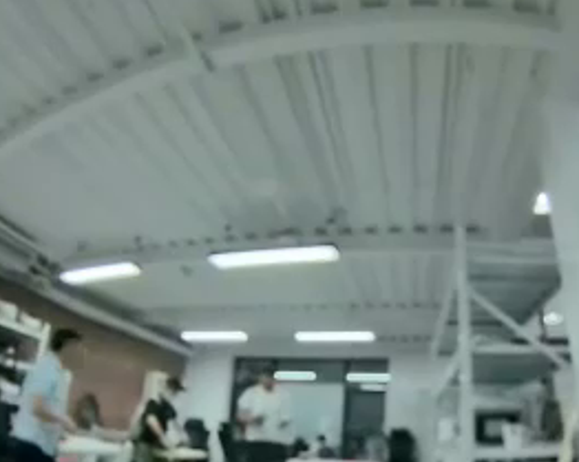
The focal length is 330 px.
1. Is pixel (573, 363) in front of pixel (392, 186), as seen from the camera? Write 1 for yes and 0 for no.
1
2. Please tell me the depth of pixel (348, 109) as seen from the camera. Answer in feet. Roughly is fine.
about 7 ft
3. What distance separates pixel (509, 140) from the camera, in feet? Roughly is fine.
about 6 ft
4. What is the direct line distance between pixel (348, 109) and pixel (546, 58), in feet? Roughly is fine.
about 4 ft
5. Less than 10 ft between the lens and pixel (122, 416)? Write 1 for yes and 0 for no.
0
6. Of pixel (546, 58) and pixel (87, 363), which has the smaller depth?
pixel (546, 58)
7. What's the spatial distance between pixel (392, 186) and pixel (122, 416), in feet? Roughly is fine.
about 18 ft
